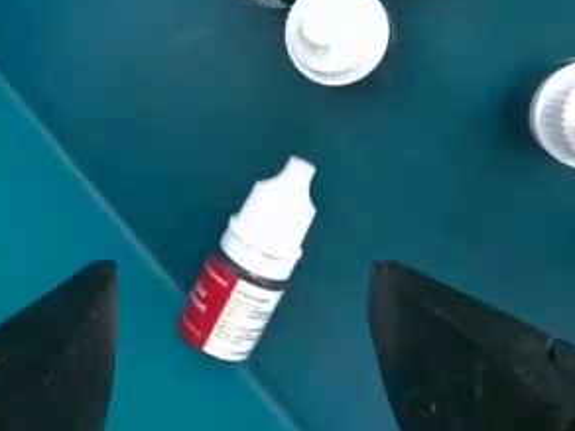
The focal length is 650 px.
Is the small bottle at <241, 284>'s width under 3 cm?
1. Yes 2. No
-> 1
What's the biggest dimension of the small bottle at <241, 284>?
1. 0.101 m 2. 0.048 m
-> 2
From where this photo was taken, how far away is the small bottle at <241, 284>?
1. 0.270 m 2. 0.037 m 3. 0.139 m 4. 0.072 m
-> 3
